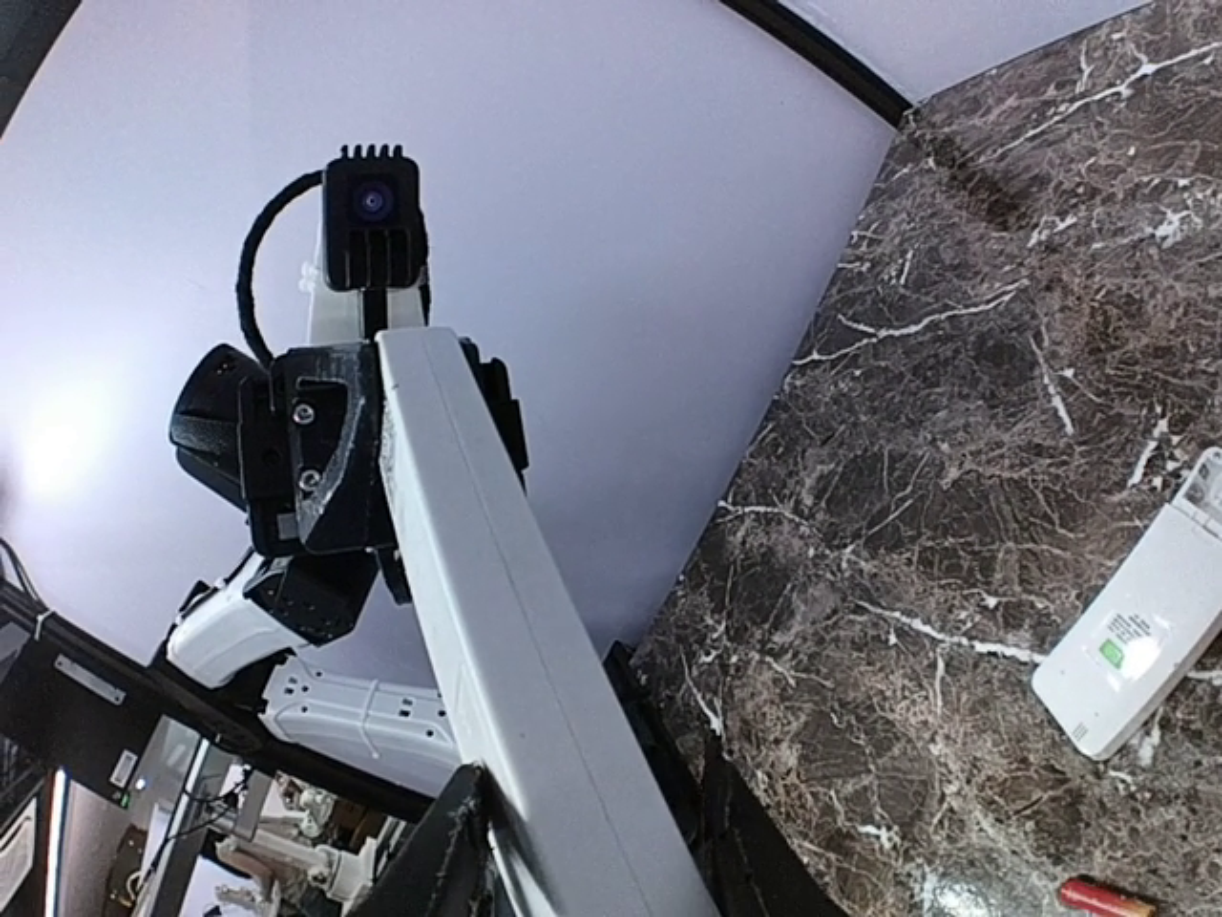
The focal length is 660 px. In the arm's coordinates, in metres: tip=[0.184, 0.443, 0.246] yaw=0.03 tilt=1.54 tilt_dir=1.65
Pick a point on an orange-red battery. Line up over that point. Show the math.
Orange-red battery: pixel (1079, 893)
Going straight down, the gripper lands at: (595, 792)
Error right in the picture ≈ -0.015 m (measured in the arm's xy plane; from this camera angle, the point appears right of the landing spot)
Error up in the picture ≈ 0.007 m (measured in the arm's xy plane; from this camera angle, the point appears below the landing spot)
Picture right, in the arm's axes = (cos(yaw), sin(yaw)) = (cos(0.03), sin(0.03)) = (1.000, 0.030)
Picture up, in the arm's axes = (-sin(yaw), cos(yaw)) = (-0.030, 1.000)
Move = error right × picture right + error up × picture up = -0.015 × (1.000, 0.030) + 0.007 × (-0.030, 1.000) = (-0.015, 0.007) m
Target = tip + move = (0.184, 0.443) + (-0.015, 0.007) = (0.169, 0.450) m
Distance to move = √((-0.015)² + 0.007²) = 0.017 m
Already lined up (within 0.02 m)? 0.017 < 0.02, so yes
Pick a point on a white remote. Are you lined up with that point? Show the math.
White remote: pixel (1152, 621)
Going straight down, the gripper lands at: (595, 792)
Error right in the picture ≈ 0.069 m
Error up in the picture ≈ 0.079 m
Picture right, in the arm's axes = (cos(yaw), sin(yaw)) = (cos(0.03), sin(0.03)) = (1.000, 0.030)
Picture up, in the arm's axes = (-sin(yaw), cos(yaw)) = (-0.030, 1.000)
Move = error right × picture right + error up × picture up = 0.069 × (1.000, 0.030) + 0.079 × (-0.030, 1.000) = (0.067, 0.081) m
Target = tip + move = (0.184, 0.443) + (0.067, 0.081) = (0.251, 0.524) m
Distance to move = √(0.067² + 0.081²) = 0.105 m
Lined up (within 0.02 m)? 0.105 ≥ 0.02, so no
